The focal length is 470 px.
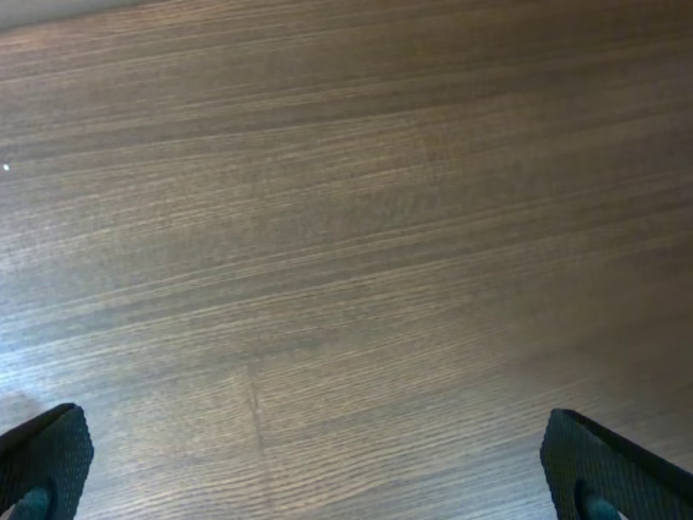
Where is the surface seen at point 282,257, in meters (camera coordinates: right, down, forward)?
(-0.046, -0.002, 0.332)

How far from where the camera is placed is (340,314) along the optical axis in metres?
0.330

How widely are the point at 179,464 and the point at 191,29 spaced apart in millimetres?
317

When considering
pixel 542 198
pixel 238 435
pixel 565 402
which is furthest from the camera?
pixel 542 198

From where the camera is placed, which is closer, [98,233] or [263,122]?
[98,233]

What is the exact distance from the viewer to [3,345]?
0.296 metres

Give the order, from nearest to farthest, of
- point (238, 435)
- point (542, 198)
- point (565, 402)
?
point (238, 435), point (565, 402), point (542, 198)

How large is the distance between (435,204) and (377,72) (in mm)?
114

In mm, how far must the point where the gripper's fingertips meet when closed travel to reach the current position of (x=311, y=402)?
232

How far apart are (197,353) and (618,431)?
30.2 cm

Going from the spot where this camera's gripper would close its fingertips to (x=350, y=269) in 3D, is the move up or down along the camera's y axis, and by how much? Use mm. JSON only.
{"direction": "up", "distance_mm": 28}

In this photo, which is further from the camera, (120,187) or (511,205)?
(511,205)

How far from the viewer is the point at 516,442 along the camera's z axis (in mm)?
331

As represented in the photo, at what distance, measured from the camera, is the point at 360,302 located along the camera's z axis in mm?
334

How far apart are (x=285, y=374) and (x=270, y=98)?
0.204 metres

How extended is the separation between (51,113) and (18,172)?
50 millimetres

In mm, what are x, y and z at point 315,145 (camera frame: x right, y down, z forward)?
(-24, -86, 351)

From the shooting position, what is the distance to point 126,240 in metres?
0.319

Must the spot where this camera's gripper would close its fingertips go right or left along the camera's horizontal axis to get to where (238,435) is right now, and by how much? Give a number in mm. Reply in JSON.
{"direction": "left", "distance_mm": 65}

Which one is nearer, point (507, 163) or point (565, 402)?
point (565, 402)

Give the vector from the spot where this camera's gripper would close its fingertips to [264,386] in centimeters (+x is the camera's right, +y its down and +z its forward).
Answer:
(-4.9, 5.1, 22.0)

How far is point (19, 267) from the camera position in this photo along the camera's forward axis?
30.5 centimetres

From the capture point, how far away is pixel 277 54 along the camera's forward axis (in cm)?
36.0

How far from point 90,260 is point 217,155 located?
0.381ft

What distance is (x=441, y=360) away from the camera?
13.17 inches

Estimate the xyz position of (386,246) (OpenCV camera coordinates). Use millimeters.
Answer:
(28, -10, 344)

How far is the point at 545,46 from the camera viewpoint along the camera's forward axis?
39.4 centimetres
